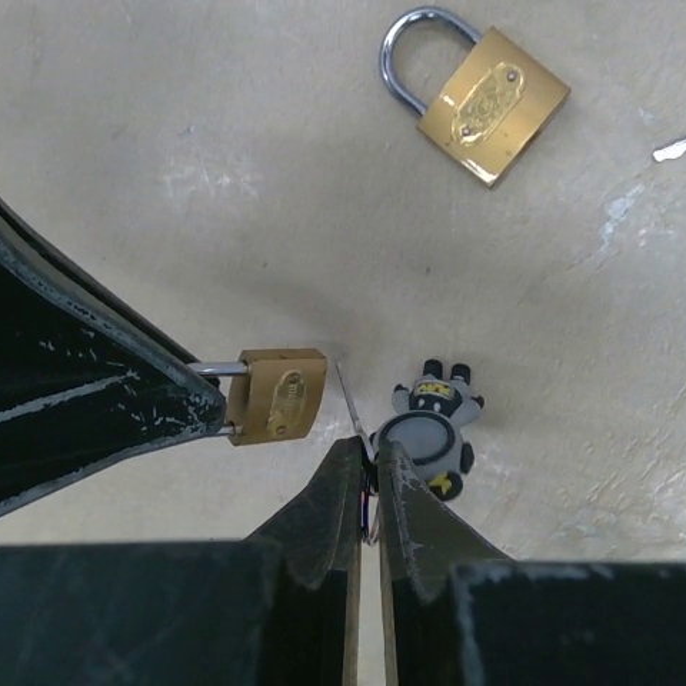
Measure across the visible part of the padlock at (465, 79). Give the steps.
Real size ≈ 3.6 cm
Endpoints: (423, 132), (502, 34)
Size in the image = √((502 - 423)² + (132 - 34)²) = 126 px
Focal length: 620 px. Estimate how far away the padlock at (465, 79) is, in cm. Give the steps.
Depth = focal length × real size / size in the image = 620 × 3.6 / 126 = 17.7 cm
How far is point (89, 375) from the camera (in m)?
0.14
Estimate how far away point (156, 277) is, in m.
0.24
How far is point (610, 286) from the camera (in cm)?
19.5
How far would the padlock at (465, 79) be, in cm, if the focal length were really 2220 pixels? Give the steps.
Depth = focal length × real size / size in the image = 2220 × 3.6 / 126 = 63.4 cm
